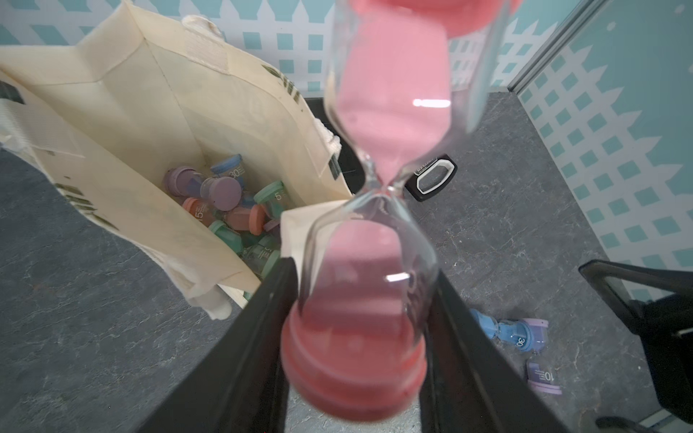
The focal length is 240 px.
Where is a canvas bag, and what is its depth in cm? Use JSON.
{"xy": [126, 105], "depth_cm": 25.0}
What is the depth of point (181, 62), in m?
0.24
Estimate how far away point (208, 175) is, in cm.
39.6
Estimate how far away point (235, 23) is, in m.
0.40
